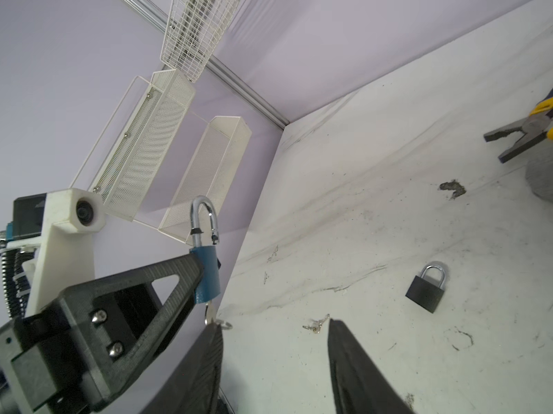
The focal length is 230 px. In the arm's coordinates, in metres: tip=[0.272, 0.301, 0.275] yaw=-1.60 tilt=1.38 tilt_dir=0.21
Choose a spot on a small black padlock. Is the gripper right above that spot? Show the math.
Small black padlock: pixel (426, 290)
Spot straight below the gripper: (489, 397)
Error right in the picture ~ -0.006 m
Error up in the picture ~ 0.093 m
Picture right, in the arm's axes = (cos(yaw), sin(yaw)) = (cos(-1.60), sin(-1.60)) = (-0.029, -1.000)
Picture up, in the arm's axes = (-sin(yaw), cos(yaw)) = (1.000, -0.029)
Move = error right * picture right + error up * picture up = -0.006 * (-0.029, -1.000) + 0.093 * (1.000, -0.029) = (0.093, 0.003) m
Goal = tip + move = (0.272, 0.301) + (0.093, 0.003) = (0.365, 0.304) m
Length of the move = sqrt(0.093**2 + 0.003**2) = 0.093 m
Lined up (within 0.02 m)? 0.093 >= 0.02, so no
